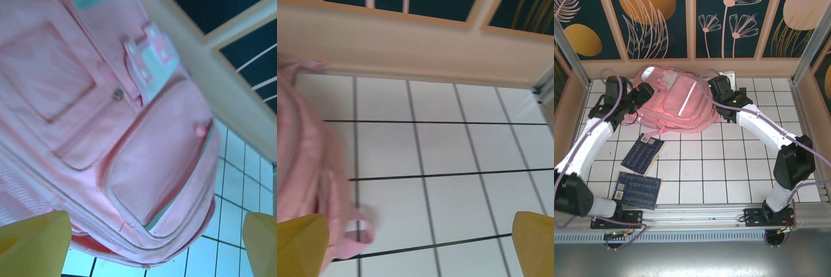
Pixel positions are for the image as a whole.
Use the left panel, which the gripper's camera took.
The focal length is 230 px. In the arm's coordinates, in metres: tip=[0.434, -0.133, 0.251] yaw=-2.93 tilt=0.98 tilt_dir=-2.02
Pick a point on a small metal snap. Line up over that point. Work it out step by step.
Small metal snap: at (118, 94)
Where the gripper would land: (31, 208)
Offset right in the picture ≈ 0.065 m
Offset up in the picture ≈ 0.126 m
Picture right, in the arm's axes = (cos(yaw), sin(yaw)) = (cos(-2.93), sin(-2.93)) = (-0.978, -0.210)
Picture up, in the arm's axes = (-sin(yaw), cos(yaw)) = (0.210, -0.978)
Move = offset right · picture right + offset up · picture up = 0.065 · (-0.978, -0.210) + 0.126 · (0.210, -0.978) = (-0.037, -0.137) m
New position = tip + move = (0.434, -0.133) + (-0.037, -0.137) = (0.397, -0.270) m
Distance to move = √((-0.037)² + (-0.137)²) = 0.142 m
Already lined up (within 0.02 m)? 0.142 ≥ 0.02, so no
